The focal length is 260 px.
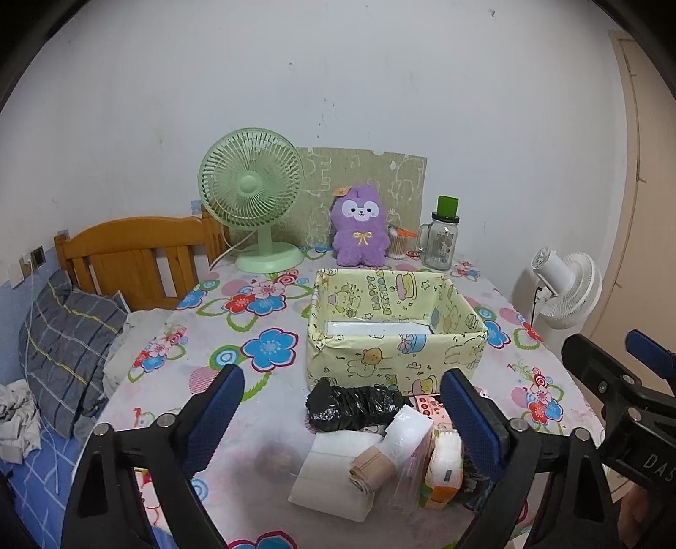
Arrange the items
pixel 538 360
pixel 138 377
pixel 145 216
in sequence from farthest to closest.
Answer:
pixel 145 216 → pixel 538 360 → pixel 138 377

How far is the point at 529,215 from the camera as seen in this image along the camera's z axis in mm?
698

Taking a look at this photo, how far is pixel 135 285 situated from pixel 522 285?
146.5 cm

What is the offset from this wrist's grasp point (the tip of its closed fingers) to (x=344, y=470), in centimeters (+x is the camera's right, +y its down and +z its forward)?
(0.4, 11.7, 5.8)

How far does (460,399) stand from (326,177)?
67.3 centimetres

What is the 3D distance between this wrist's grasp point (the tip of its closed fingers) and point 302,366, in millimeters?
222

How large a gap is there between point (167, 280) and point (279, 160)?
2.037 ft

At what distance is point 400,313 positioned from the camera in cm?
39.7

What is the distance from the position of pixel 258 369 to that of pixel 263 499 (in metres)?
0.179

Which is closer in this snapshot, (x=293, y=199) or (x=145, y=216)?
(x=293, y=199)

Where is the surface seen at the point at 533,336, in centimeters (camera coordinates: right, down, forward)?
(37.3, 8.0, 39.7)

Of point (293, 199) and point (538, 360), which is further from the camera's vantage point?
point (293, 199)

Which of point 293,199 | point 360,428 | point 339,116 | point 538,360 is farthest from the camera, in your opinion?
point 339,116

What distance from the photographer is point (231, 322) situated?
41.3cm

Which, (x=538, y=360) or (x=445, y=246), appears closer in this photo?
(x=538, y=360)

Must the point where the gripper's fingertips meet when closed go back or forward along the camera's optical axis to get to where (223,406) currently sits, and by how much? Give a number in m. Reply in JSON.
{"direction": "back", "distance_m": 0.042}

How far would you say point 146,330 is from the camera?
49.5 centimetres

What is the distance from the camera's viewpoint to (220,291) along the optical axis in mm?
500

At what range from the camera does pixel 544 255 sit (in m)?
0.629

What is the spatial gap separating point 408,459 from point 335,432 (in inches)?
2.98

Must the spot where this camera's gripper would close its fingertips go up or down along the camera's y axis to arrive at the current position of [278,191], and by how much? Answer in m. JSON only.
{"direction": "up", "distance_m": 0.236}

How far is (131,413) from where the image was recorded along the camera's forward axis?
22.5 cm

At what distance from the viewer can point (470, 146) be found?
0.602 m

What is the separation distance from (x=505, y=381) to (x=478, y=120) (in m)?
0.706

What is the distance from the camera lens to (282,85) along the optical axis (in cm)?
51.2

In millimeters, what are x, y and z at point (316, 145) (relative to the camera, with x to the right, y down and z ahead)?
(-64, -397, 606)

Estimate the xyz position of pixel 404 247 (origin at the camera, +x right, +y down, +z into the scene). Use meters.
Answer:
(0.170, -0.127, 0.672)
